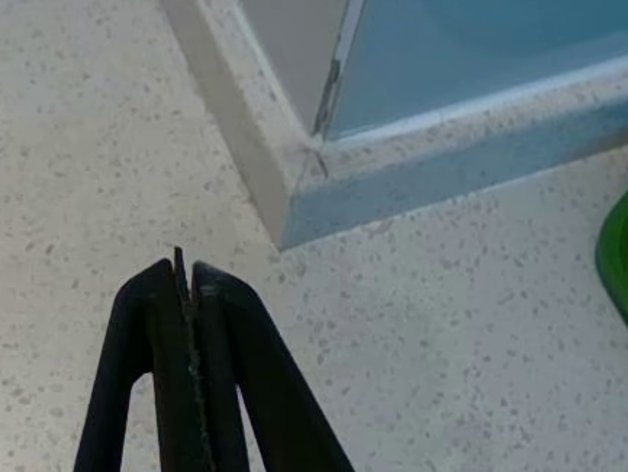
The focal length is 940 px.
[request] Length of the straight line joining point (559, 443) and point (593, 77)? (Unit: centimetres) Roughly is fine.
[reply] Taking depth into account, point (559, 443) and point (593, 77) are 15 cm apart.
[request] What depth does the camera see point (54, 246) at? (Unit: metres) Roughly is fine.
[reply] The distance between the lens and point (54, 246) is 0.37 m.
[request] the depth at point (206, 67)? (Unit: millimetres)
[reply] Point (206, 67) appears at a camera distance of 398 mm.
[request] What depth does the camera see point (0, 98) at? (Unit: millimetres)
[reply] Along the camera's viewing axis, point (0, 98) is 400 mm out.
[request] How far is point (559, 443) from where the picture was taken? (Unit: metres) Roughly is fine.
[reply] Point (559, 443) appears at a camera distance of 0.36 m.
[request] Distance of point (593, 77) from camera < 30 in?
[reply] yes
